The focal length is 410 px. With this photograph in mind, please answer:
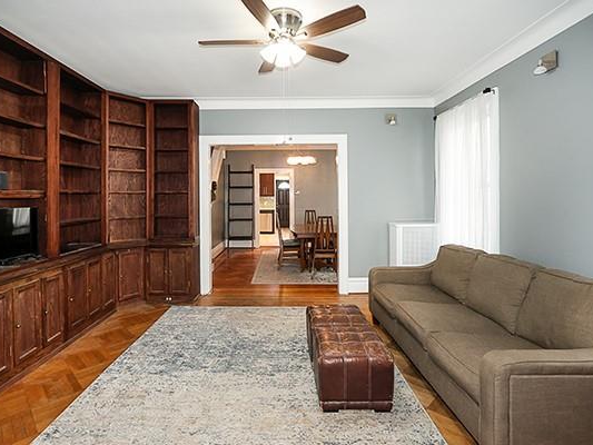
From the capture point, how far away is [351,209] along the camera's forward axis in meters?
5.83

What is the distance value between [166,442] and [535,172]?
11.2ft

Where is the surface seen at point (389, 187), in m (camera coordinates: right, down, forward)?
(1.30, -0.49, 5.84)

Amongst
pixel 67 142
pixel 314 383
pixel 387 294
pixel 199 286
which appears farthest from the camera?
pixel 199 286

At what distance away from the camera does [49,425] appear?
237 centimetres

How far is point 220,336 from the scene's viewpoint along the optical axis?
399cm

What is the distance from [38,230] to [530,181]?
14.2 feet

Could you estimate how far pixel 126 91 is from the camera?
5139 millimetres

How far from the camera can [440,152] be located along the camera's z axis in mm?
5369

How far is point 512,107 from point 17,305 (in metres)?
4.48

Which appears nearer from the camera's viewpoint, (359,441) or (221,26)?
(359,441)

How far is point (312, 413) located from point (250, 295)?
3.41 meters

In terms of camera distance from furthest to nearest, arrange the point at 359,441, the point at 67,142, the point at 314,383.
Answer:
the point at 67,142 > the point at 314,383 > the point at 359,441

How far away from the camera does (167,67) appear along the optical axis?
168 inches

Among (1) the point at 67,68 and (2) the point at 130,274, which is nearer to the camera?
(1) the point at 67,68

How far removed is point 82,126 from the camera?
483 centimetres

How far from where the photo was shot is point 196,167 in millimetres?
5573

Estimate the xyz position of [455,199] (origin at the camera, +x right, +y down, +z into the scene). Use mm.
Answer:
(1865, -268, 4928)

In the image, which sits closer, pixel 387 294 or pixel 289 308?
pixel 387 294

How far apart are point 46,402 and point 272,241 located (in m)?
9.89

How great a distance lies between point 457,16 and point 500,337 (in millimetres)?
2358

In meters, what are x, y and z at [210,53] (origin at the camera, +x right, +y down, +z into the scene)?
(-0.81, -1.59, 3.89)

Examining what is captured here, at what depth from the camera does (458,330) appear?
9.12ft
